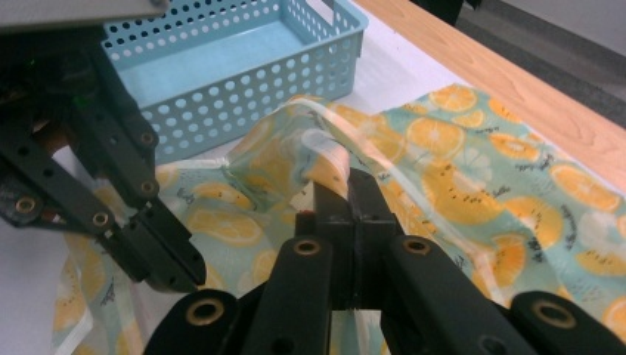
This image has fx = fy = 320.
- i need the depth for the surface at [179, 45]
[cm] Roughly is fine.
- approx. 43 centimeters
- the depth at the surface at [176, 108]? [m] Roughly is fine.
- approx. 0.27 meters
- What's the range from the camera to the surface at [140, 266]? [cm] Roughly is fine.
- approx. 13 centimeters
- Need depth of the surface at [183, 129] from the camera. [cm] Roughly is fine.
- approx. 29 centimeters
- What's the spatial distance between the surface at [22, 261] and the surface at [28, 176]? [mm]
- approx. 233 millimeters
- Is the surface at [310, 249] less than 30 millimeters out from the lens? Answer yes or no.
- no
